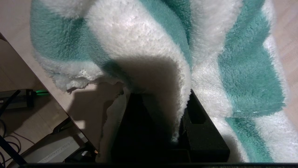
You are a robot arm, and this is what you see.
More than 6 cm between the camera and the point at (17, 27)? (Y/N) Y
How far from the camera would you say the point at (12, 37) is, in centimeters? 12.7
If I'm looking through this camera, how far away is the point at (11, 42), in centimeters? 12.9
How far apart are the point at (17, 27) and the point at (12, 37) in real space, point to point, in centimeters? 0.9
